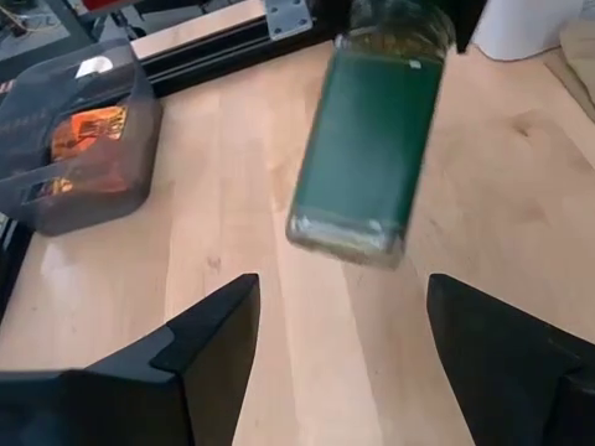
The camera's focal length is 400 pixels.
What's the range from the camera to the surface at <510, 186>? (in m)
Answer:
0.286 metres
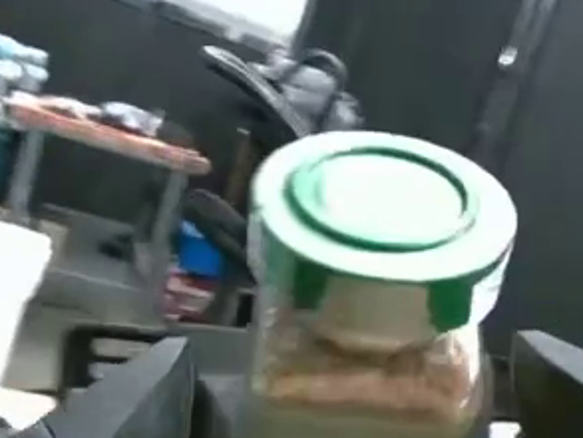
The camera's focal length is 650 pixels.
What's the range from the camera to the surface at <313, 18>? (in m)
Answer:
1.497 metres
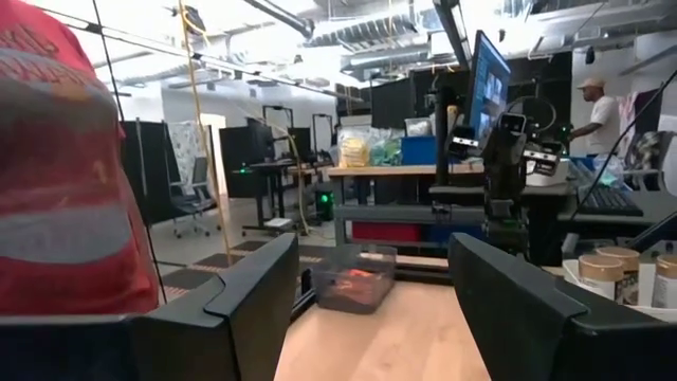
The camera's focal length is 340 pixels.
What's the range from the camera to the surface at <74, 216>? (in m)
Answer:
0.443 metres
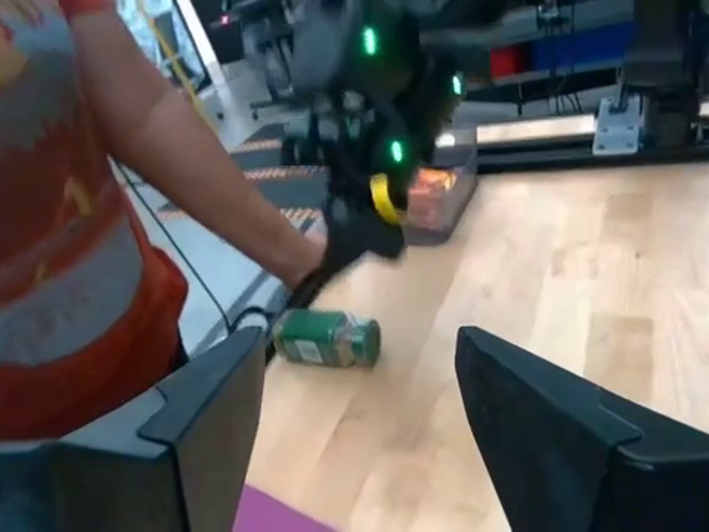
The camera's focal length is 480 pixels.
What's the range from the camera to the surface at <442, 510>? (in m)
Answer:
0.349 metres
